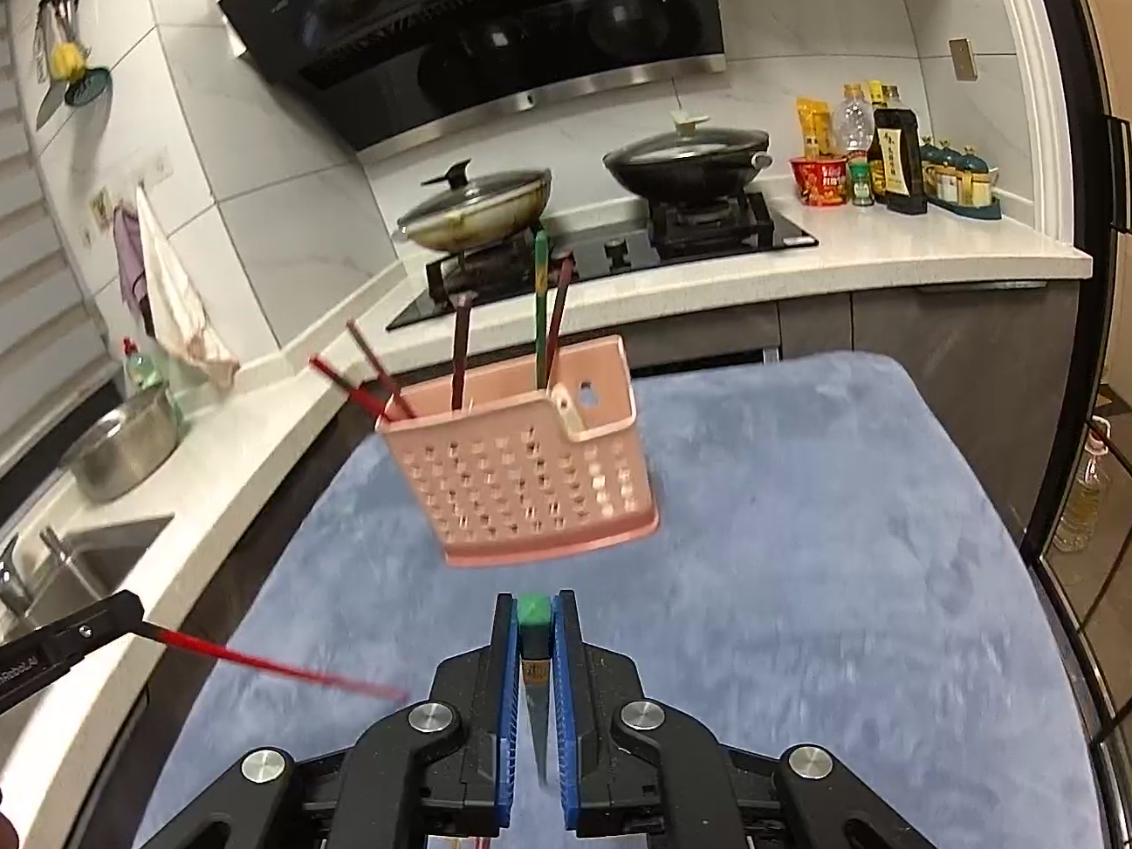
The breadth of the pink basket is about 175 mm.
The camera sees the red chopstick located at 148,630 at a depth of 194 mm.
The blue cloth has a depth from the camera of 327 mm.
